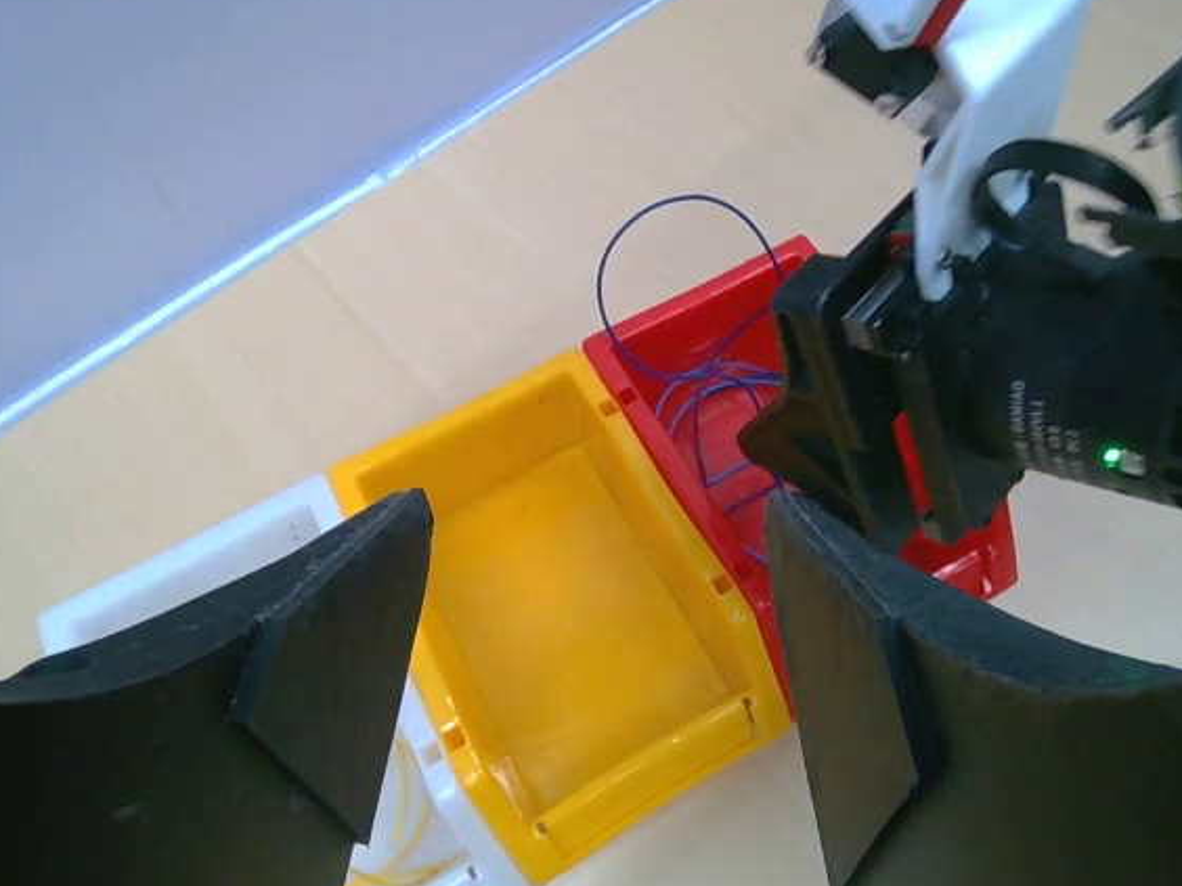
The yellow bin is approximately 121 mm in width.
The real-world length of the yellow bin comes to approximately 180 mm.
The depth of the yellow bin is 376 mm.
